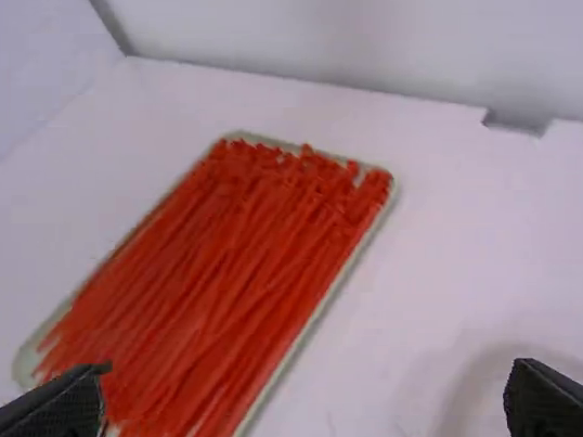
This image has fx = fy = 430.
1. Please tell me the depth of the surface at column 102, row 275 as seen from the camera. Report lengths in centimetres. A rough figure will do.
48cm.
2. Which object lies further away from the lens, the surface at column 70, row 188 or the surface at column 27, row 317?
The surface at column 70, row 188.
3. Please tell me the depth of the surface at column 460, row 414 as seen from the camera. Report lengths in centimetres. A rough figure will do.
28cm.
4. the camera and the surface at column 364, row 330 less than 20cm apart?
No.
